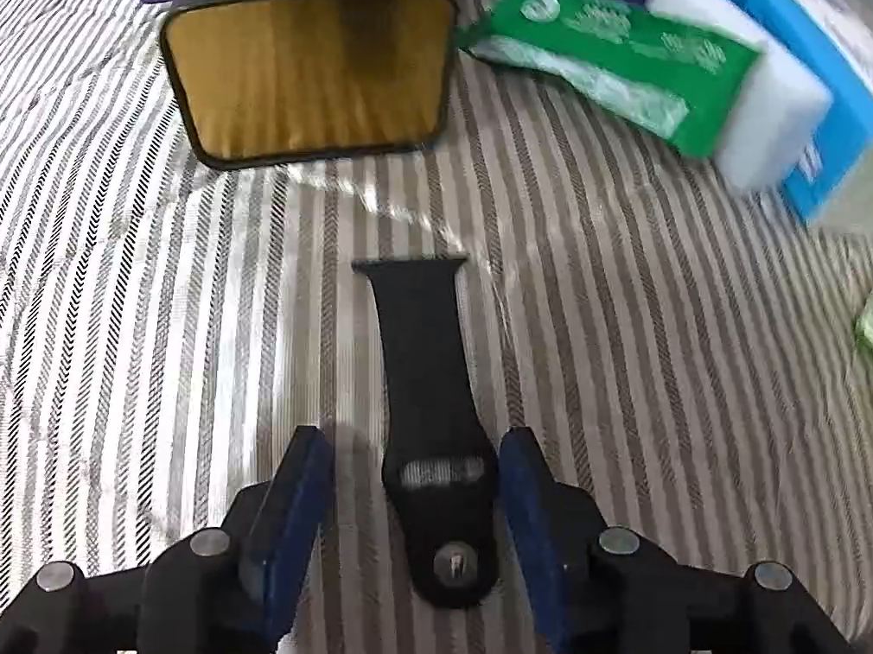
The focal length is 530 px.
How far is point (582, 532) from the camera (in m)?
0.078
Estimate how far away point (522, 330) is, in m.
0.143
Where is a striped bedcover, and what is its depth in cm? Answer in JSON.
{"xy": [40, 336], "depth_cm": 13.3}
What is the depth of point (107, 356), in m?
0.132
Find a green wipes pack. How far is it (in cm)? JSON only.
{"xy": [669, 75], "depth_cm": 15.1}
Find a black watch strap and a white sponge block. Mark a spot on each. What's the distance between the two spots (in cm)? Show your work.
Black watch strap: at (438, 453), depth ≈ 12.3 cm
White sponge block: at (784, 103), depth ≈ 13.7 cm
Gap in the image plane ≈ 15.7 cm
Depth gap = 13.7 - 12.3 = 1.4 cm
Distance = √(gap in the image plane² + depth gap²) = √(15.7² + 1.4²) = 15.8 cm
